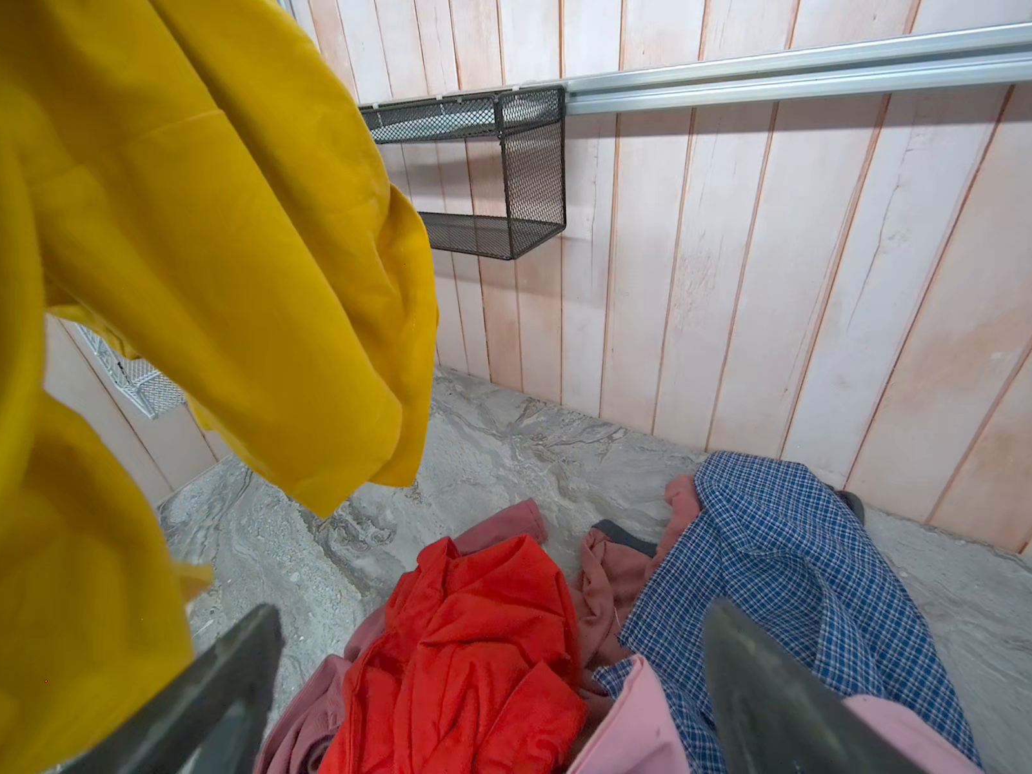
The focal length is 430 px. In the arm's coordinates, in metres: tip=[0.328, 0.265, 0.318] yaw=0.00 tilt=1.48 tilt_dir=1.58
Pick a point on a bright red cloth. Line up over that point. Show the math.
Bright red cloth: at (462, 697)
Where the gripper would land: below the image
Gap right in the image ≈ -0.041 m
Gap up in the image ≈ 0.076 m
Image right, in the arm's axes = (cos(yaw), sin(yaw)) = (cos(0.00), sin(0.00)) = (1.000, 0.000)
Image up, in the arm's axes = (-sin(yaw), cos(yaw)) = (0.000, 1.000)
Move = gap right · image right + gap up · image up = -0.041 · (1.000, 0.000) + 0.076 · (0.000, 1.000) = (-0.041, 0.076) m
New position = tip + move = (0.328, 0.265) + (-0.041, 0.076) = (0.287, 0.341) m
Distance to move = √((-0.041)² + 0.076²) = 0.086 m
Lined up already (within 0.02 m)? 0.086 ≥ 0.02, so no
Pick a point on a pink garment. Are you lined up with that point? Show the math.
Pink garment: at (896, 724)
Where the gripper would land: below the image
Gap right in the image ≈ 0.188 m
Gap up in the image ≈ 0.044 m
Image right, in the arm's axes = (cos(yaw), sin(yaw)) = (cos(0.00), sin(0.00)) = (1.000, 0.000)
Image up, in the arm's axes = (-sin(yaw), cos(yaw)) = (0.000, 1.000)
Move = gap right · image right + gap up · image up = 0.188 · (1.000, 0.000) + 0.044 · (0.000, 1.000) = (0.188, 0.044) m
New position = tip + move = (0.328, 0.265) + (0.188, 0.044) = (0.516, 0.309) m
Distance to move = √(0.188² + 0.044²) = 0.193 m
Lined up (within 0.02 m)? 0.193 ≥ 0.02, so no
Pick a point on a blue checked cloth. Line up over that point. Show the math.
Blue checked cloth: at (775, 549)
Where the gripper would land: below the image
Gap right in the image ≈ 0.209 m
Gap up in the image ≈ 0.174 m
Image right, in the arm's axes = (cos(yaw), sin(yaw)) = (cos(0.00), sin(0.00)) = (1.000, 0.000)
Image up, in the arm's axes = (-sin(yaw), cos(yaw)) = (0.000, 1.000)
Move = gap right · image right + gap up · image up = 0.209 · (1.000, 0.000) + 0.174 · (0.000, 1.000) = (0.209, 0.174) m
New position = tip + move = (0.328, 0.265) + (0.209, 0.174) = (0.537, 0.439) m
Distance to move = √(0.209² + 0.174²) = 0.272 m
Lined up already (within 0.02 m)? 0.272 ≥ 0.02, so no
